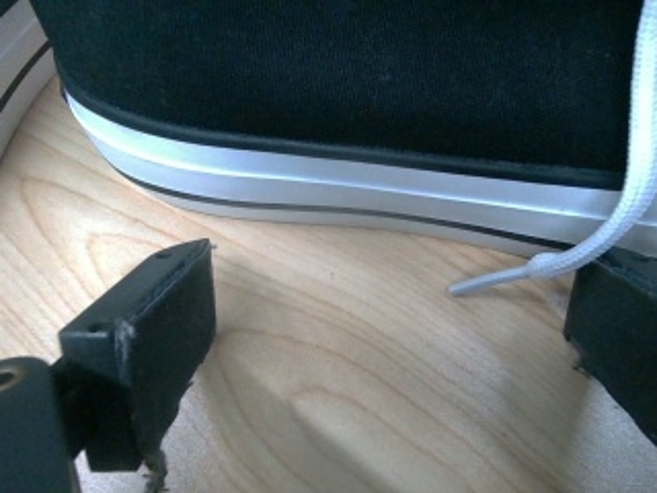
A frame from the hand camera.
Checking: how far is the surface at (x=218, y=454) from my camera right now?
Roughly 9.0 cm from the viewpoint.
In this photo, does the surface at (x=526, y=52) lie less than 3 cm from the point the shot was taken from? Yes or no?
no
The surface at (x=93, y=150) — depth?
Depth: 13.1 cm.
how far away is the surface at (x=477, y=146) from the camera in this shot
Approximately 7.9 cm.
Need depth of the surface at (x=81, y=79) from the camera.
8.9 cm.
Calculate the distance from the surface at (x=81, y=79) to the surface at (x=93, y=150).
That's roughly 4.6 cm.
